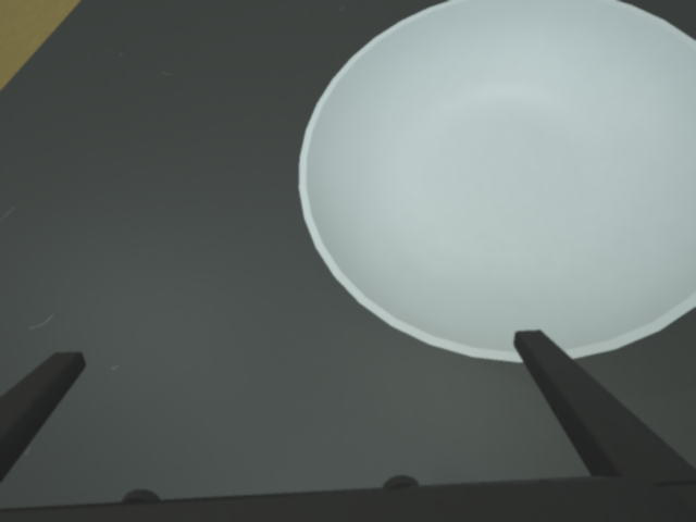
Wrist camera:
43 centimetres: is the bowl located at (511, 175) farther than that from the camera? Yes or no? no
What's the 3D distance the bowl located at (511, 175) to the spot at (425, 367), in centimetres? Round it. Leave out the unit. 9
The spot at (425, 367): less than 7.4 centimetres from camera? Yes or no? no
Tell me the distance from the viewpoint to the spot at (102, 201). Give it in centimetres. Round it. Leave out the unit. 25
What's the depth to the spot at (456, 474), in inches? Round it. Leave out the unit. 7
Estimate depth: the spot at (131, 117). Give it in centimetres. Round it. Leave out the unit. 27
